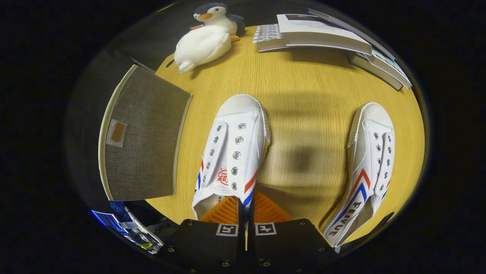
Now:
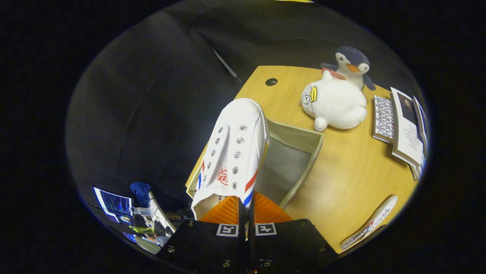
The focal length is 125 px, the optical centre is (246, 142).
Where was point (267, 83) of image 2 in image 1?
[167, 65]
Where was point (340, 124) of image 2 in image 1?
[200, 56]
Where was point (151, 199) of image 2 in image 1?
[129, 213]
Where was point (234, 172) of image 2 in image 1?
moved
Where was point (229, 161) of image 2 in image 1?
moved
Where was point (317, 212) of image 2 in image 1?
hidden
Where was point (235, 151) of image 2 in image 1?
moved
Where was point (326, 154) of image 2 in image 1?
[202, 90]
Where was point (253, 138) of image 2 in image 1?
moved
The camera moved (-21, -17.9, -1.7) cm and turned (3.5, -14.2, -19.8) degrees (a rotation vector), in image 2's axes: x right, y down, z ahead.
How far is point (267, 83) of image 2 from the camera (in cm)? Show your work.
Match in image 1: (167, 65)
Lens distortion: too large to triangulate
Estimated depth ~ 50.5 cm
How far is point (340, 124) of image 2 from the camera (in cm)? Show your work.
Match in image 1: (200, 56)
Lens distortion: too large to triangulate
Estimated depth ~ 25.0 cm
